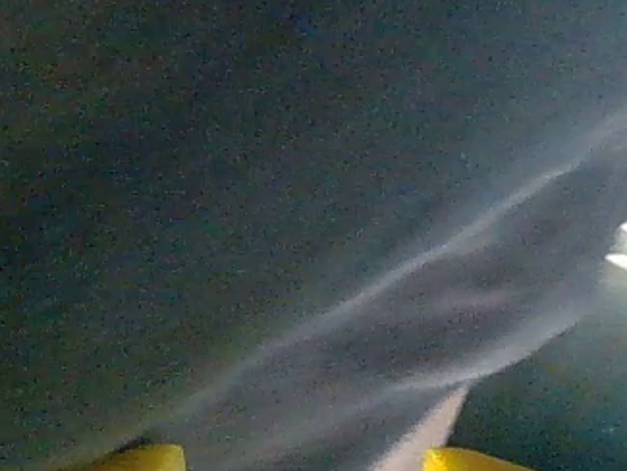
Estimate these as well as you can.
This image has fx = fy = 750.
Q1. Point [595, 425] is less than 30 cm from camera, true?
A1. Nope

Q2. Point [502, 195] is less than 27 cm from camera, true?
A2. Yep

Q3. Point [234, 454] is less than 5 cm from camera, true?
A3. Nope

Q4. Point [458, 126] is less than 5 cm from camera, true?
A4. Nope

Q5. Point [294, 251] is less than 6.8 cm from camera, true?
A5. Nope

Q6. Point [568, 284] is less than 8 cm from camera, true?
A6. Nope

